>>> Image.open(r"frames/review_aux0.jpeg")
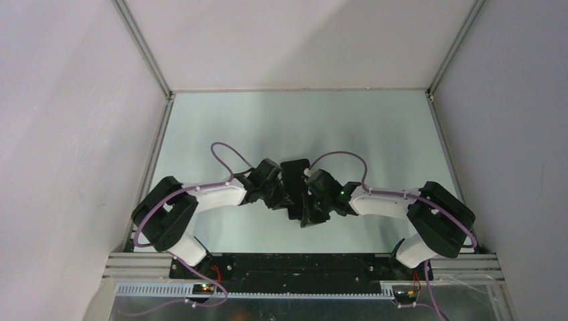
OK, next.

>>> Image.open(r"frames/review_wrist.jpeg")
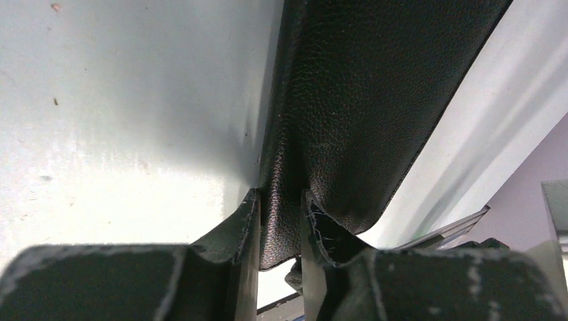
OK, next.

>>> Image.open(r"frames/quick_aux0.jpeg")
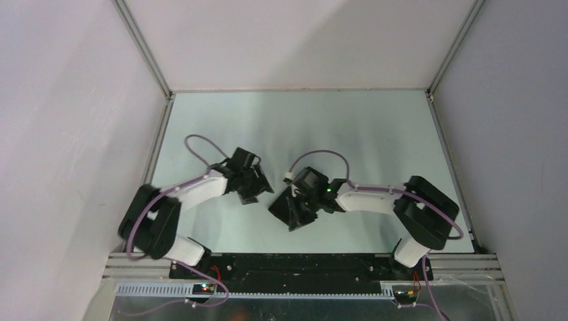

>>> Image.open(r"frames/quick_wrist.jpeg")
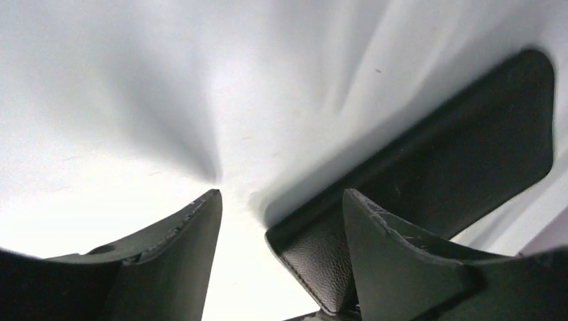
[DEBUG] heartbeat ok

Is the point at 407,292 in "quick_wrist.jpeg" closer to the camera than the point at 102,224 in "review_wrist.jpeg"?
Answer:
Yes.
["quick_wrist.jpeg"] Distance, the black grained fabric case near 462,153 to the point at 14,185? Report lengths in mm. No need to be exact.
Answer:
Roughly 258 millimetres.
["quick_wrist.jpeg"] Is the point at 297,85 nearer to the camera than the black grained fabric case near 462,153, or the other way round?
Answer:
The point at 297,85.
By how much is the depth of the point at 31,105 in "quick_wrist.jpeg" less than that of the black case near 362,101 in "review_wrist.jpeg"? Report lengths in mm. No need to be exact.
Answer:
40 millimetres.
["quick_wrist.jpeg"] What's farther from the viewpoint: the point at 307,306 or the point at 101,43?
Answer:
The point at 307,306.
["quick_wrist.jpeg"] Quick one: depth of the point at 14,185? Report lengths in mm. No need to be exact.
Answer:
Roughly 112 millimetres.
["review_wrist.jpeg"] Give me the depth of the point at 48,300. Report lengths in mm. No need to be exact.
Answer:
Roughly 31 millimetres.
